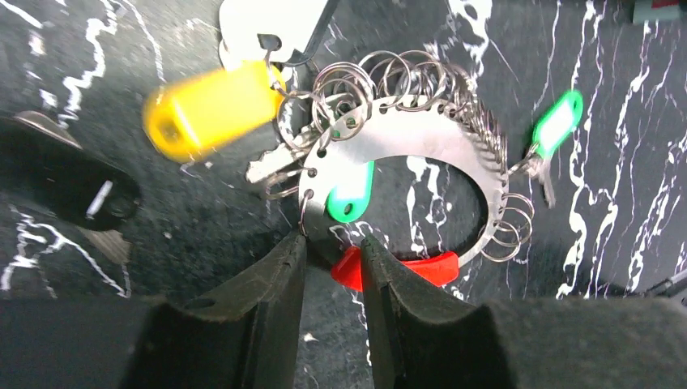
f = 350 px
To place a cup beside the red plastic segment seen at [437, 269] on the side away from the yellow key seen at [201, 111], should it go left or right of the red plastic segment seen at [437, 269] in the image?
right
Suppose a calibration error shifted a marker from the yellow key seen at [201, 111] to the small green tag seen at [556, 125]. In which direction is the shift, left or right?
right
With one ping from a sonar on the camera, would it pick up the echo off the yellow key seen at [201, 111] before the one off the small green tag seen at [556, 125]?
yes
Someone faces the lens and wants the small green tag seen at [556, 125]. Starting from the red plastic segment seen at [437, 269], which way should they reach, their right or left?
left
